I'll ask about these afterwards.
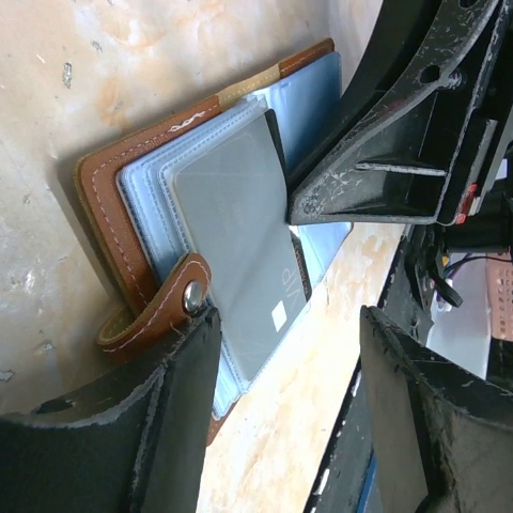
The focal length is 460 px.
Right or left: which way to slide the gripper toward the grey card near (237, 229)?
left

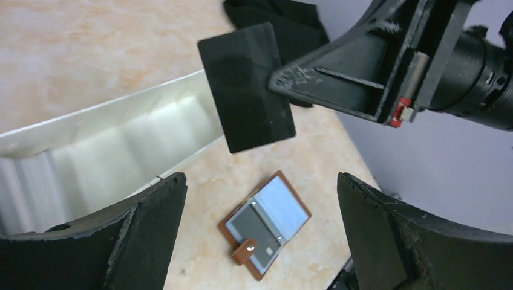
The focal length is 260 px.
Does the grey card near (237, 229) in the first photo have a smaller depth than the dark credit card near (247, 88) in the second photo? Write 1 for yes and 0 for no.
1

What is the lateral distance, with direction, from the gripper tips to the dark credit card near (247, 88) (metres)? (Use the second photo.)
0.010 left

